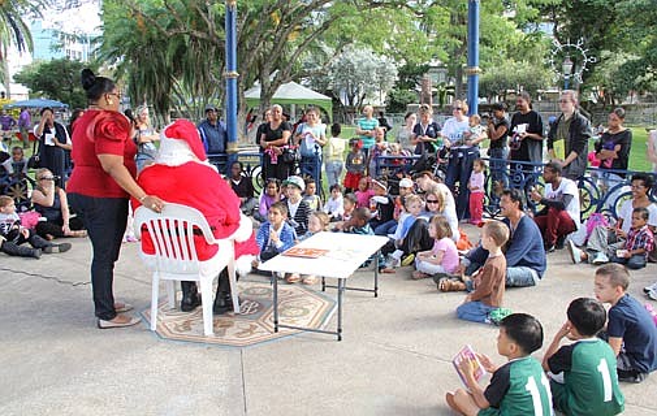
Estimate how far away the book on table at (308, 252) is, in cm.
490.2
